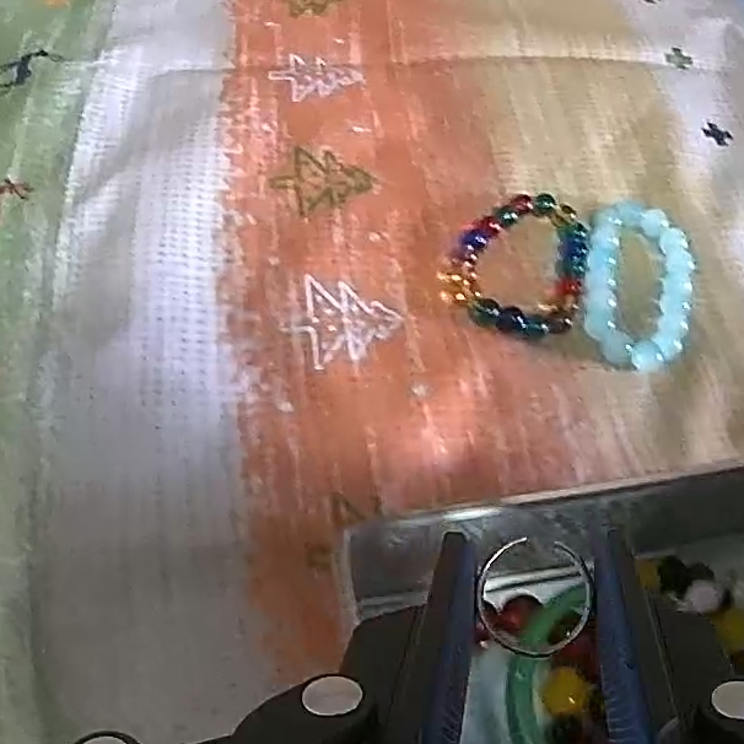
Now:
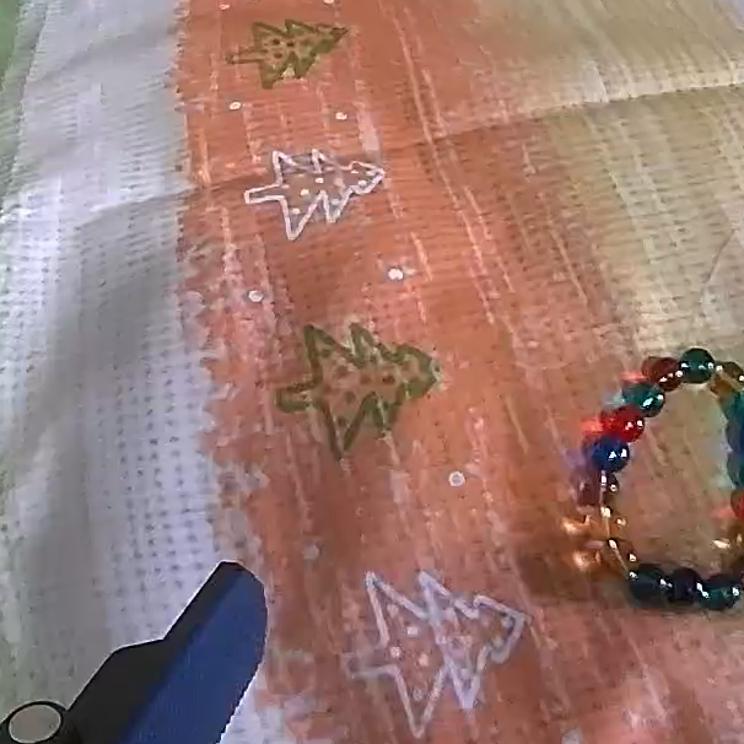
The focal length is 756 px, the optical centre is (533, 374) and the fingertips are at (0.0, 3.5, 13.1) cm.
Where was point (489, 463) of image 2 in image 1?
[397, 234]
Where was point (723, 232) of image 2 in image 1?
[580, 139]
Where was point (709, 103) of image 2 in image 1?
[590, 66]
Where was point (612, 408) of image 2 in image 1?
[481, 217]
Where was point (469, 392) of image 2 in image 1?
[392, 196]
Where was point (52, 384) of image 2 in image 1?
[122, 154]
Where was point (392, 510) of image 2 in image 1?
[330, 246]
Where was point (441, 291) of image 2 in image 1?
[385, 143]
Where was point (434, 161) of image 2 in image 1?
[395, 74]
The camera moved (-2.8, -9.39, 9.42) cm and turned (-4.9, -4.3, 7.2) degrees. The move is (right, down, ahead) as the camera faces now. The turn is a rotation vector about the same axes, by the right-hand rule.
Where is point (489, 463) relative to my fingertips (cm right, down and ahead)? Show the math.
In image 1: (397, 234)
Lens distortion: small
With the camera's turn undone = (397, 234) rotated by (4.9, 4.3, -7.2) degrees = (432, 183)
Disparity in y = 183 − 463 = -280 px
Pixels from centre = 183 − 374 = -191 px
Depth = (focal length × move down − pixels from centre × move ahead) ÷ disparity = (756 × (-9.39) − (-191) × 9.42) ÷ (-280) = (-7098.84 − (-1799.22)) ÷ (-280) = -5299.62 ÷ (-280) = 18.9 cm
Right of the camera = (x − centre x) × depth ÷ focal length = (489 − 533) × 18.9 ÷ 756 = -1.1 cm
Down from the camera = (y − centre y) × depth ÷ focal length = (463 − 374) × 18.9 ÷ 756 = 2.2 cm
Offset = (right, down, depth) − fingertips = (-1.1, 2.2, 18.9) − (0.0, 3.5, 13.1) = (-1.1, -1.3, 5.8) cm
If I closed now, would that point be between the fingertips? no
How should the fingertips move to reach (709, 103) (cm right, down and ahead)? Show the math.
In image 1: (590, 66)
Lens distortion: too large to triangulate
Estimated depth ≈ 24.6 cm
Right of the camera ≈ 6.1 cm
Down from the camera ≈ -9.4 cm
Offset = (right, down, depth) − fingertips = (6.1, -9.4, 24.6) − (0.0, 3.5, 13.1) = (6.1, -12.9, 11.5) cm
If I closed now, would that point be between the fingertips? no
